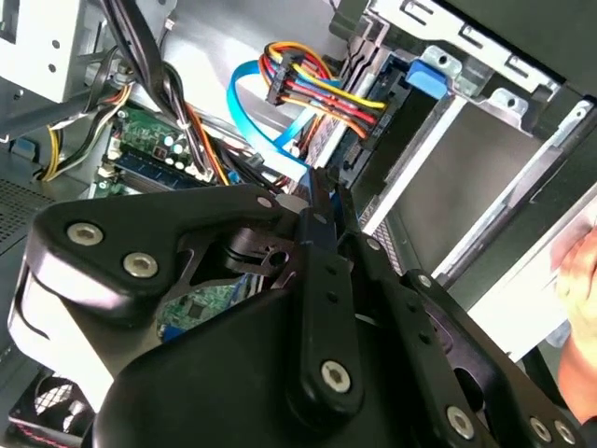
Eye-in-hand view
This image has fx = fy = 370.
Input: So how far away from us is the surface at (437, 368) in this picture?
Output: The distance between the camera and the surface at (437, 368) comes out to 76 millimeters.
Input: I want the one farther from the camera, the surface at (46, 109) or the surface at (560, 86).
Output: Of the two, the surface at (46, 109) and the surface at (560, 86), the farther is the surface at (46, 109).
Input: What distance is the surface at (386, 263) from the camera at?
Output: The distance between the lens and the surface at (386, 263) is 120 millimeters.
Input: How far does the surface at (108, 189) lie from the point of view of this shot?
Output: The range from the camera to the surface at (108, 189) is 340 millimeters.
